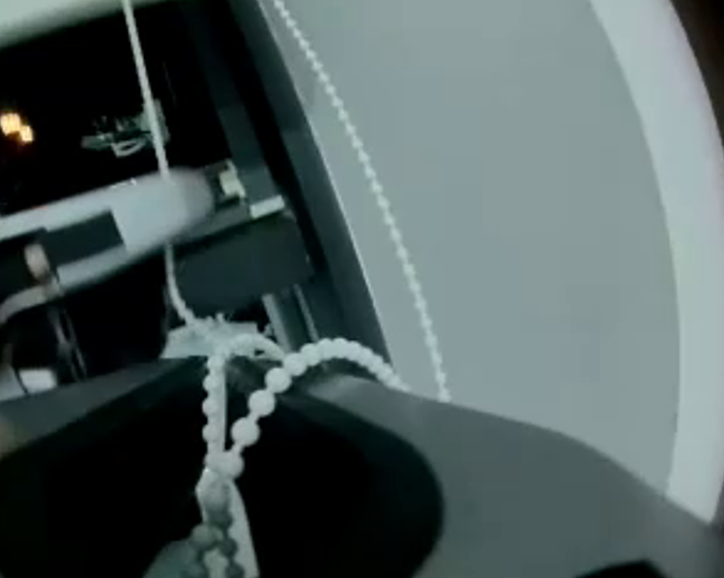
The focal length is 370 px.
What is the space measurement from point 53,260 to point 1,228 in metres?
0.025

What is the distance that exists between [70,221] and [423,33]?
0.642 ft

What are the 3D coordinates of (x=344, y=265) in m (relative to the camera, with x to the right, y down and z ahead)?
(-0.015, -0.021, 0.347)

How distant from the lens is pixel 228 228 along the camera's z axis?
1.044ft

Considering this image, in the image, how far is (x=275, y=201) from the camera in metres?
0.327

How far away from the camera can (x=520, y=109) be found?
0.162 meters

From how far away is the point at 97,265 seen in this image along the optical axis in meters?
0.116

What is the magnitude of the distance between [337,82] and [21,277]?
0.246 m

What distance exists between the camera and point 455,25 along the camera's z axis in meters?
0.160

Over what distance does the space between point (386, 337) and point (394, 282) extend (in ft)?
0.177

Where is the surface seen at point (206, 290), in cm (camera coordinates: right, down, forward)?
(-13.8, 0.6, 32.6)

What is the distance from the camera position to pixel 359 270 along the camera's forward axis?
34.3 centimetres

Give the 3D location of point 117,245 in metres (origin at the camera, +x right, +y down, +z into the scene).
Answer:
(-0.090, -0.012, 0.120)

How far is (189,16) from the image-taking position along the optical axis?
0.260 meters

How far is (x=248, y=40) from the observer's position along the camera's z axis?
27.9 centimetres

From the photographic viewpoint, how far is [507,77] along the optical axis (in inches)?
6.19
